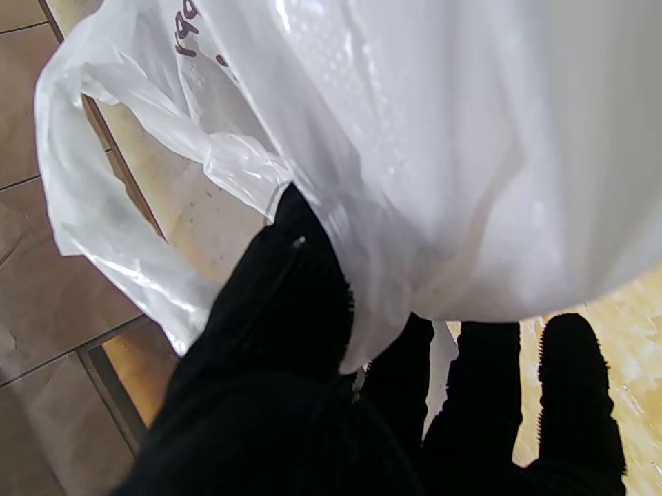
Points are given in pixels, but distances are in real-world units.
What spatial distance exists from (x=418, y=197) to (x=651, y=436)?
0.296 metres

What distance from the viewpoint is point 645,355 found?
21.3 centimetres

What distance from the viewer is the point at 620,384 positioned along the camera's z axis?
0.245 metres

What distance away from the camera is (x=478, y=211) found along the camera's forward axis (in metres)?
0.072

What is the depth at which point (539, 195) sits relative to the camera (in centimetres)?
6.6

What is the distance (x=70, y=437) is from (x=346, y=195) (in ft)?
1.856

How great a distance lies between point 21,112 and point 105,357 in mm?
350

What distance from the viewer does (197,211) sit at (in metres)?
0.534

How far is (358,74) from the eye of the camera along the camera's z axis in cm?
6.2

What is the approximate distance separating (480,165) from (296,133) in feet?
0.113

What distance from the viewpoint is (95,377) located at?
49.7 cm

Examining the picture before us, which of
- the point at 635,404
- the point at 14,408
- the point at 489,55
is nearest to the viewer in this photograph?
the point at 489,55

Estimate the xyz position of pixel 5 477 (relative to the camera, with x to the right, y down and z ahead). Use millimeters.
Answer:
(-379, 268, 453)

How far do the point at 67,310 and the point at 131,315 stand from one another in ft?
0.243

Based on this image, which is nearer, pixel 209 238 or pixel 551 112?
pixel 551 112

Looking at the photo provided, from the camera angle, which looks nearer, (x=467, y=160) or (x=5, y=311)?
(x=467, y=160)

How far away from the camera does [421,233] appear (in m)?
0.078

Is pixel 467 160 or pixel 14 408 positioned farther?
pixel 14 408

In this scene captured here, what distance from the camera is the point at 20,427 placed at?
0.466 meters

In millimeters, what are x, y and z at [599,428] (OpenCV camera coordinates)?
(77, 52, 101)

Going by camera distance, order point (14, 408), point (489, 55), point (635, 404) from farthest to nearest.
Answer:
1. point (14, 408)
2. point (635, 404)
3. point (489, 55)

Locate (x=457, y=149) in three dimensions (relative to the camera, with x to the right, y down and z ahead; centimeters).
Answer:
(2.2, -1.7, 6.5)
